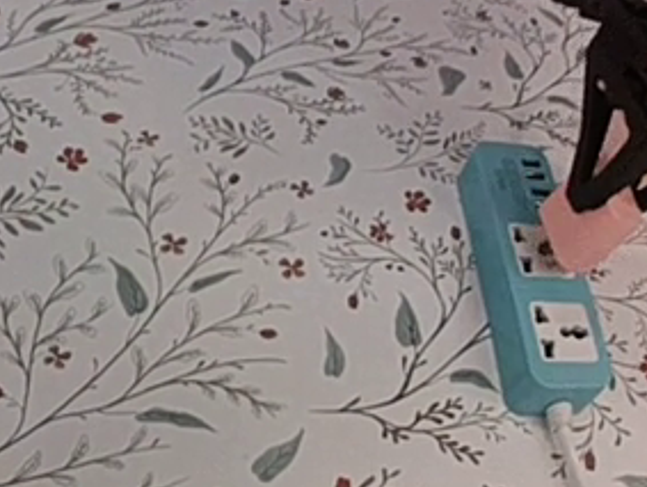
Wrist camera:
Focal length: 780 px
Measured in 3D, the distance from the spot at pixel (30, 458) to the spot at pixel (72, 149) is 18.2 centimeters.
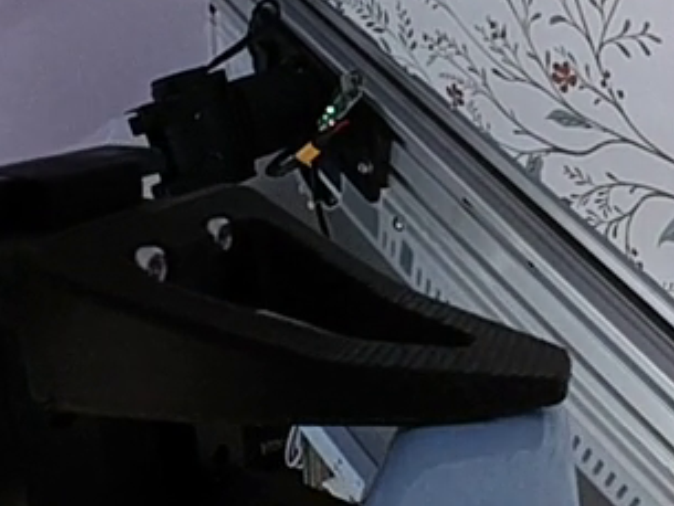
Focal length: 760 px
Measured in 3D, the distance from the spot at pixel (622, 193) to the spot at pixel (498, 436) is 27.2 centimeters.
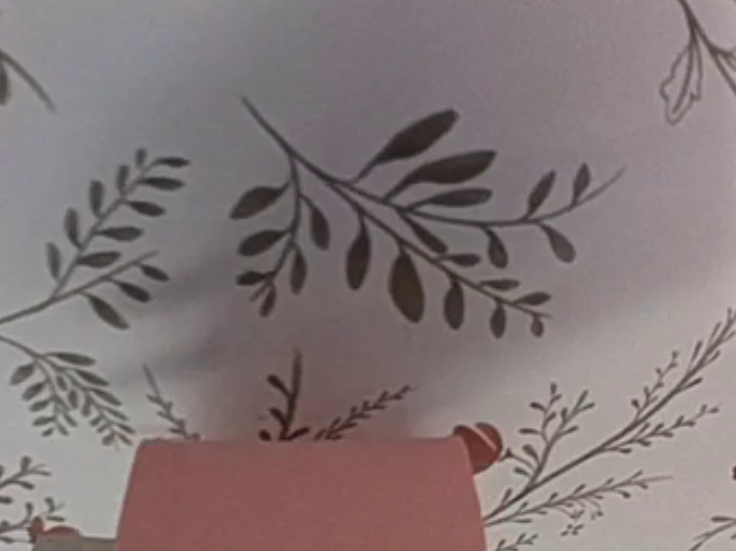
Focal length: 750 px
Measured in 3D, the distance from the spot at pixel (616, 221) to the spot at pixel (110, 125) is 7.1 centimeters.
